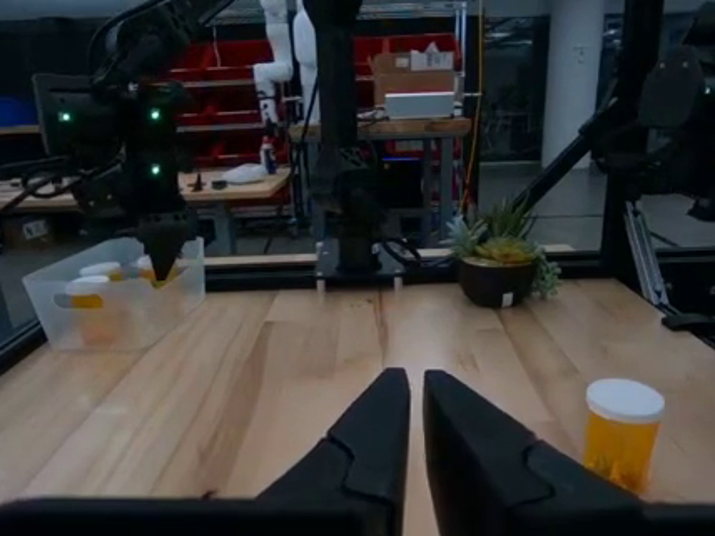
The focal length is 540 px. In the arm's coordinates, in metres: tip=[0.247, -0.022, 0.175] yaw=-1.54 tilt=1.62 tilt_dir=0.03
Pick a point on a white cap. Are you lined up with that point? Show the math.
White cap: pixel (625, 401)
Going straight down, the gripper lands: below the image
Error right in the image ≈ 0.143 m
Error up in the image ≈ 0.206 m
Image right, in the arm's axes = (cos(yaw), sin(yaw)) = (cos(-1.54), sin(-1.54)) = (0.031, -1.000)
Image up, in the arm's axes = (-sin(yaw), cos(yaw)) = (1.000, 0.031)
Move = error right * image right + error up * image up = 0.143 * (0.031, -1.000) + 0.206 * (1.000, 0.031) = (0.210, -0.137) m
Target = tip + move = (0.247, -0.022) + (0.210, -0.137) = (0.457, -0.159) m
Length of the move = sqrt(0.210^2 + (-0.137)^2) = 0.251 m
Lined up (within 0.02 m)? 0.251 >= 0.02, so no
